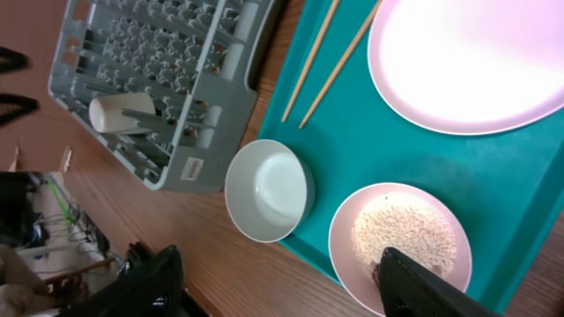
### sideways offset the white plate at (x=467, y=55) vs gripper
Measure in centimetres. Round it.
Right: 17 centimetres

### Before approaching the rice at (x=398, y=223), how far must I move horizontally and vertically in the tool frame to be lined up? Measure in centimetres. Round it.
Right: 12 centimetres; down: 11 centimetres

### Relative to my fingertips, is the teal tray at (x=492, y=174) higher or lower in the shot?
Higher

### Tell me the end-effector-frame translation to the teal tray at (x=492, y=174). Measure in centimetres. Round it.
Right: 19 centimetres; down: 5 centimetres; forward: 15 centimetres

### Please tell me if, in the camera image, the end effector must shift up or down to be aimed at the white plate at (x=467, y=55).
Up

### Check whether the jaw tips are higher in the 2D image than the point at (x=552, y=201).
No

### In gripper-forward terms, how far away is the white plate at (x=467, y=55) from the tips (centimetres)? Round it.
21 centimetres

